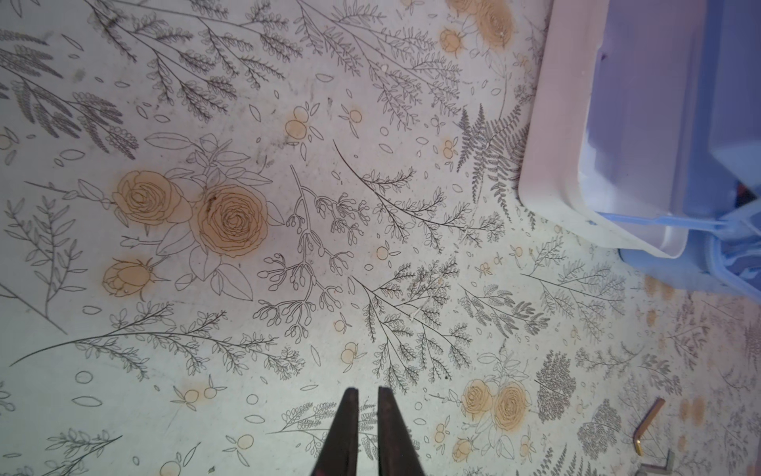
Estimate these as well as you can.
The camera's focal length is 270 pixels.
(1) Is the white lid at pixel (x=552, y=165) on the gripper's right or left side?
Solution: Right
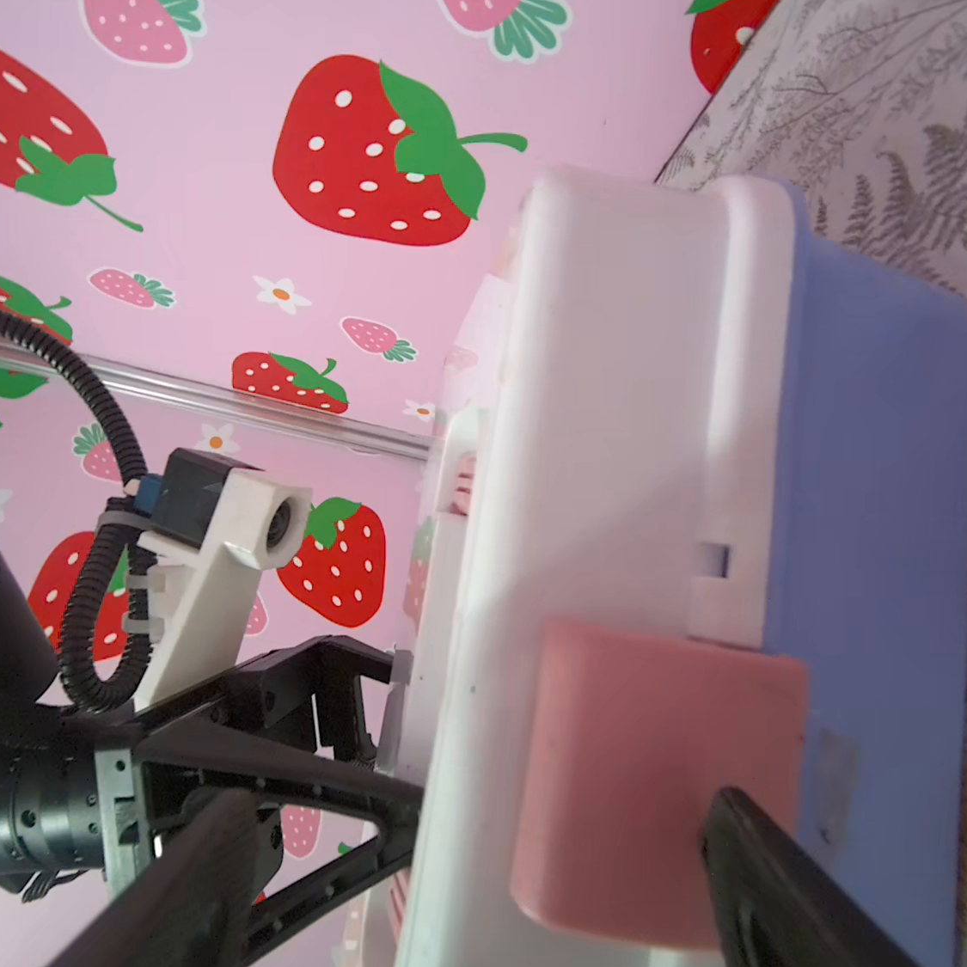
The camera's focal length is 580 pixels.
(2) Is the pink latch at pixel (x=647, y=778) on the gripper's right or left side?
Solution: Right
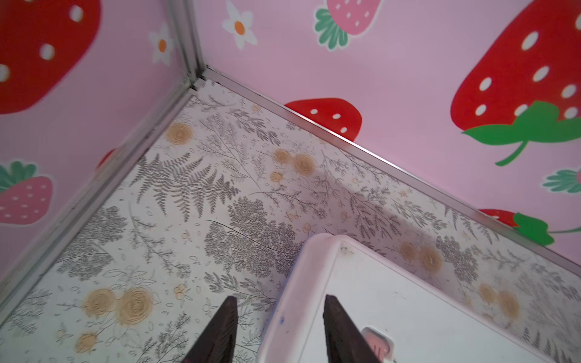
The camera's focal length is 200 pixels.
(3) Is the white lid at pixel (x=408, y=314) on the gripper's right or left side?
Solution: Right
